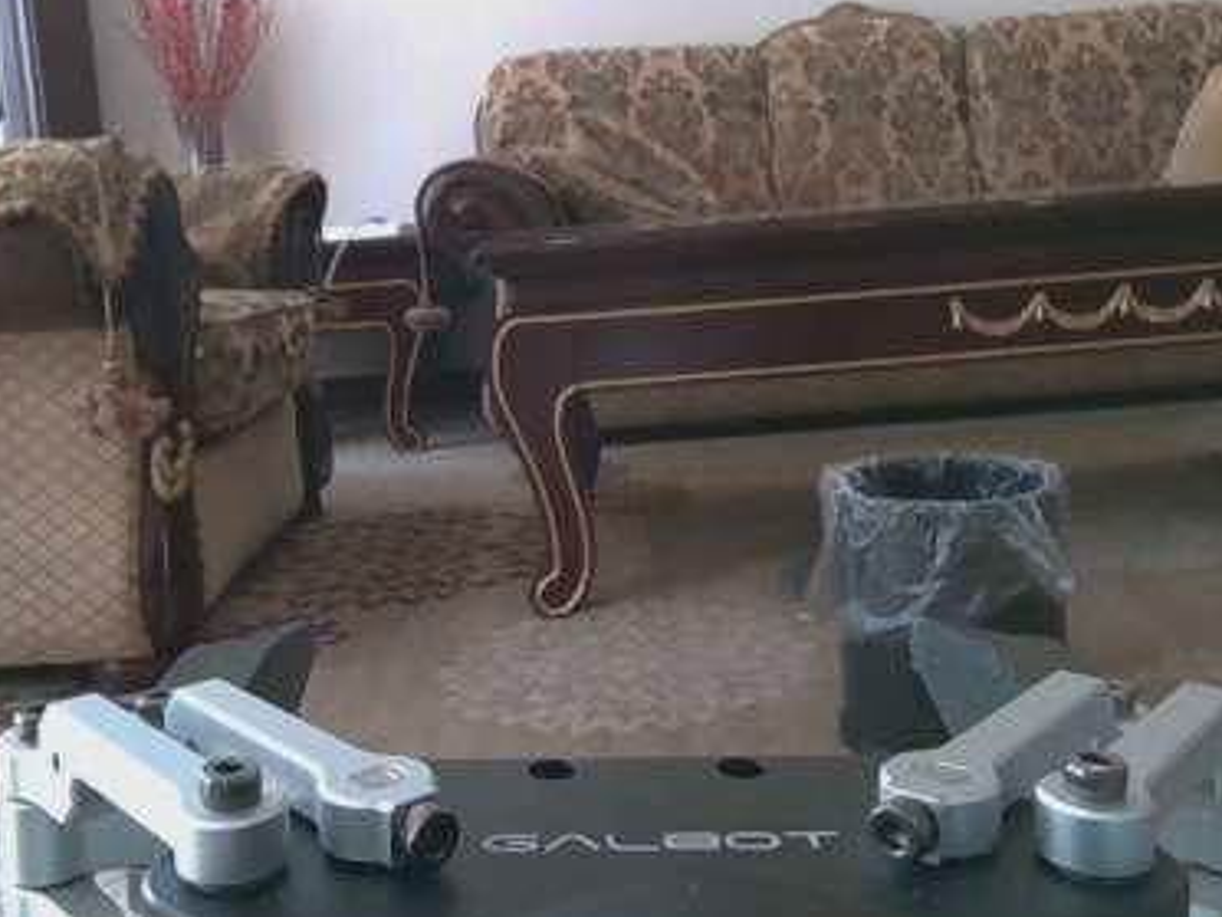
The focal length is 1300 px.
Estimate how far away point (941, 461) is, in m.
1.352
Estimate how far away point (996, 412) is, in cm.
288.5
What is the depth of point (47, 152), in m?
1.295
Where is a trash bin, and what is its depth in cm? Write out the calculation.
Location: (950, 537)
Edges: (826, 607), (1069, 595)
Apparent size = sqrt((1069 - 826)^2 + (607 - 595)^2) = 243 px
Physical size ≈ 21.6 cm
Distance = focal length * physical size / apparent size = 1300 * 21.6 / 243 = 115.6 cm
